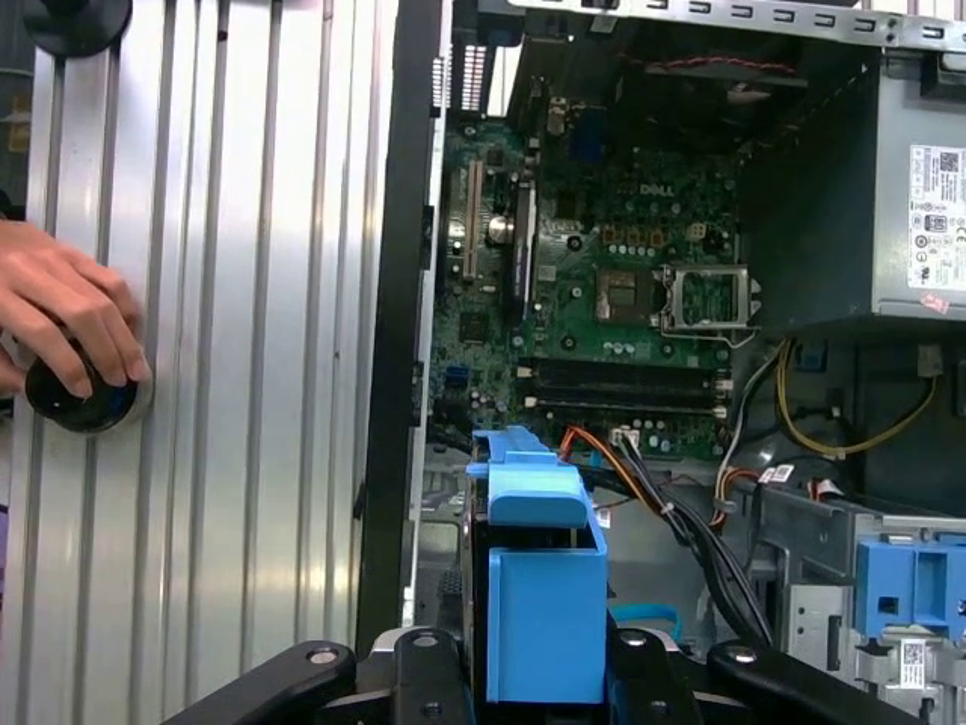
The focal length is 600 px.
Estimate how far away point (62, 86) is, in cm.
45.3
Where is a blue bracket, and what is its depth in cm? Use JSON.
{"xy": [548, 592], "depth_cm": 10.8}
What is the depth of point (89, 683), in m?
0.437
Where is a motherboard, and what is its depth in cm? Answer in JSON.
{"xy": [568, 233], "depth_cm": 45.1}
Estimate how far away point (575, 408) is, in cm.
43.6
